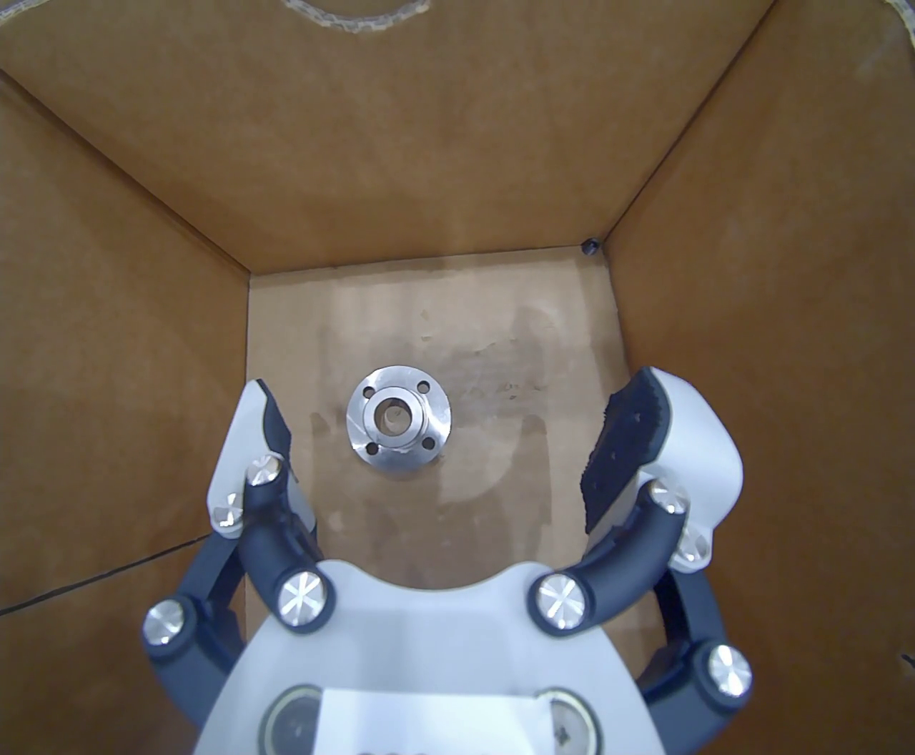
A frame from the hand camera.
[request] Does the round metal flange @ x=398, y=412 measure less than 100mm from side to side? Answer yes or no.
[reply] yes
